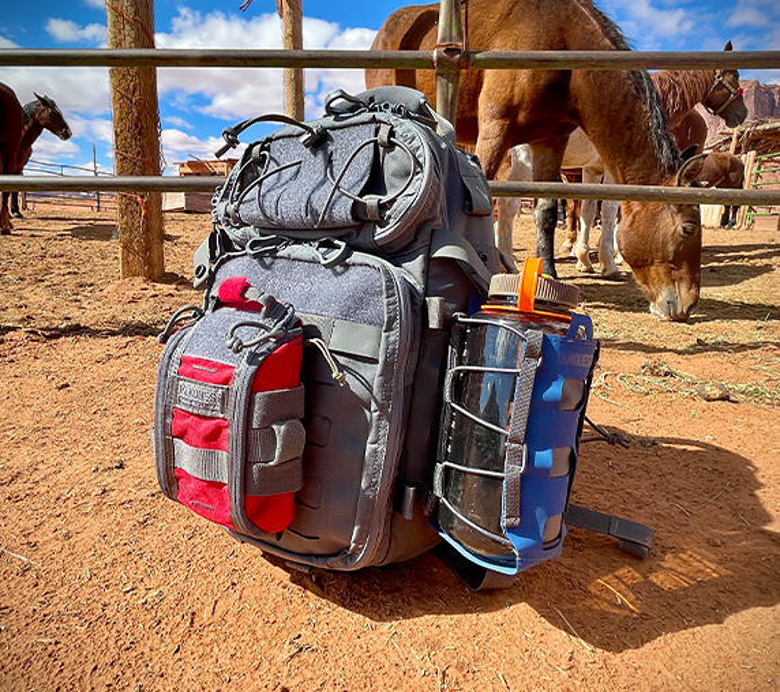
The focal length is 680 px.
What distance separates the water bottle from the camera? 600 mm from the camera.
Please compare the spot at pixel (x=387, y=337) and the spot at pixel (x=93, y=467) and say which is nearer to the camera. The nearer one is the spot at pixel (x=387, y=337).
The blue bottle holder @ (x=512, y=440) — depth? Close to 579 mm.
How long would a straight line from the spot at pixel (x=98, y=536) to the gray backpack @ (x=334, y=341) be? Estimated: 360 mm.
